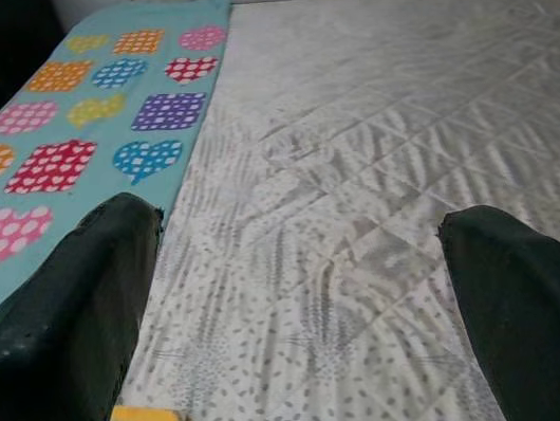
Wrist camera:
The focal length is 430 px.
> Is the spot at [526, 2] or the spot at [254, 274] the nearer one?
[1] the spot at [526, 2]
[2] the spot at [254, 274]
[2]
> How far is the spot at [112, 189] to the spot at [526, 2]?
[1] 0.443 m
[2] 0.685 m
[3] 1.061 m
[3]
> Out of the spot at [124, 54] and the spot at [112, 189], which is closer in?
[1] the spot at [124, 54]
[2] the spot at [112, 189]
[2]
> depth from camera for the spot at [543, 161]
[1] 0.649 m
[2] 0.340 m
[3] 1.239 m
[1]
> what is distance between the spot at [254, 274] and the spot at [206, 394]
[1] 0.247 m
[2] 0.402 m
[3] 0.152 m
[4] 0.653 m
[3]
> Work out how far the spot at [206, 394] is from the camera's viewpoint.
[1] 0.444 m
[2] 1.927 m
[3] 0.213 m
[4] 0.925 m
[1]
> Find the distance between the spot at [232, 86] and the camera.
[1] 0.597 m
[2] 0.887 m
[2]
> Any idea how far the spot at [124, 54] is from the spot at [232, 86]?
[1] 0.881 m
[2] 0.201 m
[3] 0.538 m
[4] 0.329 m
[4]
